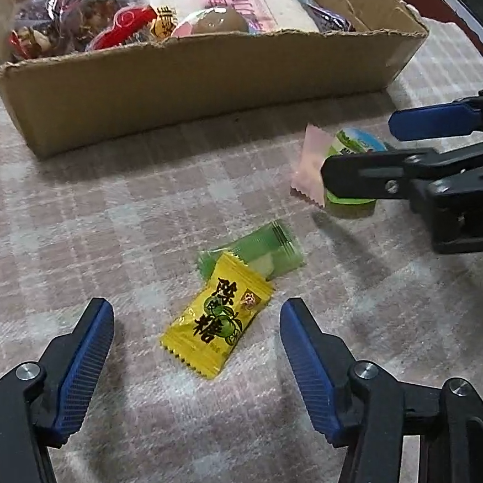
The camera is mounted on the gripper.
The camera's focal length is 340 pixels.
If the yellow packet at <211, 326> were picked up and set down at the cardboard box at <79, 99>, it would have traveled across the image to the left.
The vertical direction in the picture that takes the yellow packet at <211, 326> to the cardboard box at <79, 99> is up.
